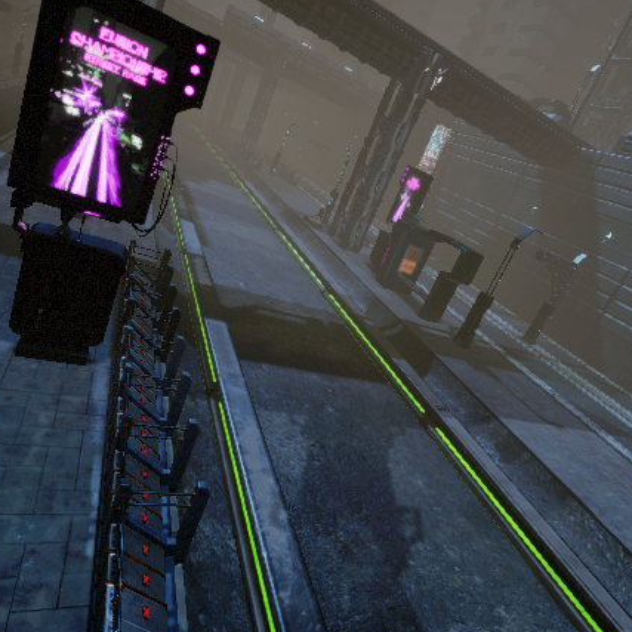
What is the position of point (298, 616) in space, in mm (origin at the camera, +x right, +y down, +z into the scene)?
(-212, 4068, 6450)

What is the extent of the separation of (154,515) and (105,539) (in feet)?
2.36

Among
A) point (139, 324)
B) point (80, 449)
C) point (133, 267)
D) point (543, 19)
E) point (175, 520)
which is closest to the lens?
point (175, 520)

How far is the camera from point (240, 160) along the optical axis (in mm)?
53295

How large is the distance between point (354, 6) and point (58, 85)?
20.2 m

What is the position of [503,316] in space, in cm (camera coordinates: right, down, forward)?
(1262, 1, 3054)

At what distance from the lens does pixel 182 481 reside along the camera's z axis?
815 centimetres

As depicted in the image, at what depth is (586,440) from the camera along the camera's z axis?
50.9 feet

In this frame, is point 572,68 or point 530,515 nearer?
point 530,515

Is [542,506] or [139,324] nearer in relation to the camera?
[139,324]

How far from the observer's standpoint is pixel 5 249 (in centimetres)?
1228

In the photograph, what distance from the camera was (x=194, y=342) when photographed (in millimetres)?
13761

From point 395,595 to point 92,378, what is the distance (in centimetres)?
665

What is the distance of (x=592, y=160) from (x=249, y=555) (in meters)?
32.4

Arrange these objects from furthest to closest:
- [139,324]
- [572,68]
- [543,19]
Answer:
[572,68], [543,19], [139,324]

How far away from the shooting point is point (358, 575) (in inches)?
330

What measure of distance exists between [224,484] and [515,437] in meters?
8.91

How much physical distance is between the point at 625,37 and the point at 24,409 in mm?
56111

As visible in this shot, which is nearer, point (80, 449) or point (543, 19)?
point (80, 449)

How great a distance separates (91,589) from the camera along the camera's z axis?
5509 mm

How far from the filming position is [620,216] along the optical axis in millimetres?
27035

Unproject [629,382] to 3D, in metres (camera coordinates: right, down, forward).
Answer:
(17.45, 3.70, 24.76)

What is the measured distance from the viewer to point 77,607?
5306 millimetres
